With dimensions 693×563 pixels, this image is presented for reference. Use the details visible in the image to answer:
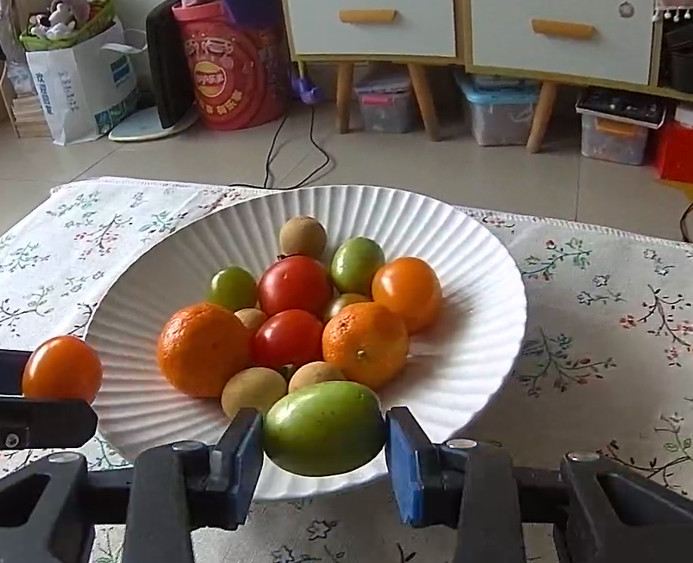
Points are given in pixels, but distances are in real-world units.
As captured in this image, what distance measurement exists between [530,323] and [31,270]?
349 millimetres

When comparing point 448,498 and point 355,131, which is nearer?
point 448,498

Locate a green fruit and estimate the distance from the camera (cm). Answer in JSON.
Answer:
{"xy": [324, 428], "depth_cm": 12.9}

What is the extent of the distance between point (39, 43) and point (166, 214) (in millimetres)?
1291

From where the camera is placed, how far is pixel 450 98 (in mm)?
1194

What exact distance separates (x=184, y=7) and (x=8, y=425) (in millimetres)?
1313

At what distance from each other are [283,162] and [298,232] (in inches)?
36.72

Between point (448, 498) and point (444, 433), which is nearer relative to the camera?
point (448, 498)

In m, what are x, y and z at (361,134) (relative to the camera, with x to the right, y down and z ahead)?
(0.036, -0.335, 1.252)

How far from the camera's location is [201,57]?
1.274m

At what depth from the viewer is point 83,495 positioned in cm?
8.0

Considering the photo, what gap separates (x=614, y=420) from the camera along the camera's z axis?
23.2 centimetres

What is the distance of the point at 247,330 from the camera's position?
0.793 ft

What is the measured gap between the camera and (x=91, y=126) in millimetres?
1483

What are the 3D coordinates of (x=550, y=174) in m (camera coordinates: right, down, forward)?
(0.406, -0.213, 1.056)

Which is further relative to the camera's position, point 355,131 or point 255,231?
point 355,131

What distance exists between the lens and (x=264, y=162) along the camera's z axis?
3.953 ft

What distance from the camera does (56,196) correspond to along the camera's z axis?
1.571 feet
